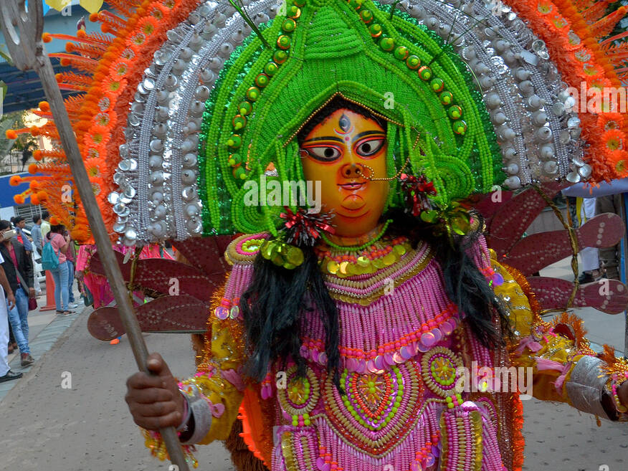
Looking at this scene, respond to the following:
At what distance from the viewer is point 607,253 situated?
6.26m

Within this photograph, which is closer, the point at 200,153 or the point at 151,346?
the point at 200,153

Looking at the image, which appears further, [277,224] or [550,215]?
[550,215]

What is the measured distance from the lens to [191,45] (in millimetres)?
2110

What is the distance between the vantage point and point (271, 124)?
2.02 meters

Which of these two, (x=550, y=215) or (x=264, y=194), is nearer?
(x=264, y=194)

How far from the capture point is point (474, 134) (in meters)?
2.11

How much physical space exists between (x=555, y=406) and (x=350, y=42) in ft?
13.4

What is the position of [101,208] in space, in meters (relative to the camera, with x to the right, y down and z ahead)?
(-0.58, -0.07, 2.01)

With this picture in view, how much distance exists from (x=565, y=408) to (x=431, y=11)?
12.9 feet

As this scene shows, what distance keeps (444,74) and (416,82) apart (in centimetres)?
9

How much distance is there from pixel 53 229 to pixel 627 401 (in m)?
11.9

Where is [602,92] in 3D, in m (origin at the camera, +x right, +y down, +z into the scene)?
(0.79, -0.39, 2.08)

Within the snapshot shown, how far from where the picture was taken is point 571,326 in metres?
2.25

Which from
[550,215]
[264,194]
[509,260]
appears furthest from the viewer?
[550,215]

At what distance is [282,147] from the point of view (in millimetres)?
1977

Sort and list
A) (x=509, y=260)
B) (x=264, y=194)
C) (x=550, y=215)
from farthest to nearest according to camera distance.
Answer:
(x=550, y=215) > (x=509, y=260) > (x=264, y=194)

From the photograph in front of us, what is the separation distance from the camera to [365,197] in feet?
6.52

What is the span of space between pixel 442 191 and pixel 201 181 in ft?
2.20

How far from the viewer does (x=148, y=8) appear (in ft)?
7.03

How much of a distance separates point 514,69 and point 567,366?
2.78 ft

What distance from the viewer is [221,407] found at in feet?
6.68

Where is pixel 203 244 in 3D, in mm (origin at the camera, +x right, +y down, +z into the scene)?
(-364, 28, 2431)
